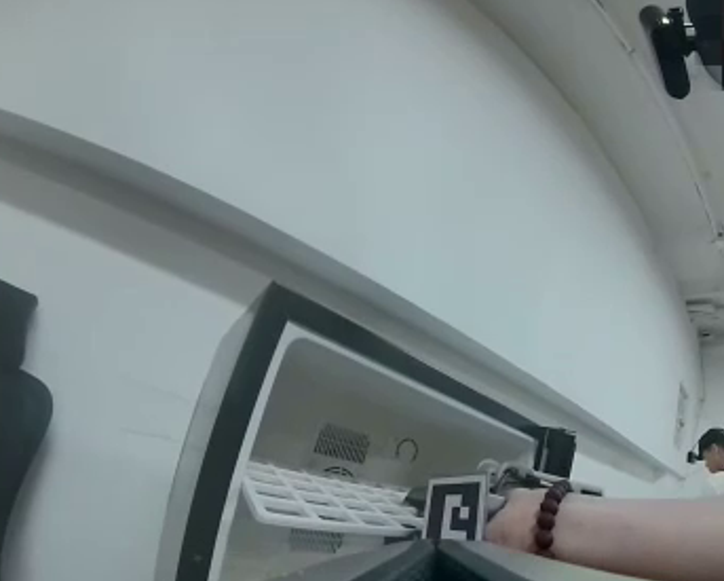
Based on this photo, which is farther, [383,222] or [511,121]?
[511,121]

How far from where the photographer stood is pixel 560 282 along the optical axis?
1.104 m

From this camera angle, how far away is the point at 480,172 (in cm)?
104.6

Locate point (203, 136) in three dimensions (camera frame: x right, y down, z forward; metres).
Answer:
(-0.360, -0.357, 0.724)

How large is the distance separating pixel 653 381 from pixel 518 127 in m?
1.615

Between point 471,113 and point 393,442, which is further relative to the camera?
point 471,113

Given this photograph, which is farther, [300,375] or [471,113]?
[471,113]

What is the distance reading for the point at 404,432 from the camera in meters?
0.470

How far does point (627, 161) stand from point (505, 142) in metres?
1.082

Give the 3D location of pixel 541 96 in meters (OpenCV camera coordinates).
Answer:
(0.800, -1.008, 1.379)

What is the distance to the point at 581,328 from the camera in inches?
43.57

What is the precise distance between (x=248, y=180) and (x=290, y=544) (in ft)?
2.339

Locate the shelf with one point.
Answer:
[319,495]

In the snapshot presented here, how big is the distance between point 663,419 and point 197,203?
257.2 centimetres

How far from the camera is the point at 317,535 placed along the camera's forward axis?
14.80 inches

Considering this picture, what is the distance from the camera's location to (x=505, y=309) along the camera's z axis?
950 mm

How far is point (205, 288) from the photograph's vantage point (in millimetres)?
745

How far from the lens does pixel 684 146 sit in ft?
3.908
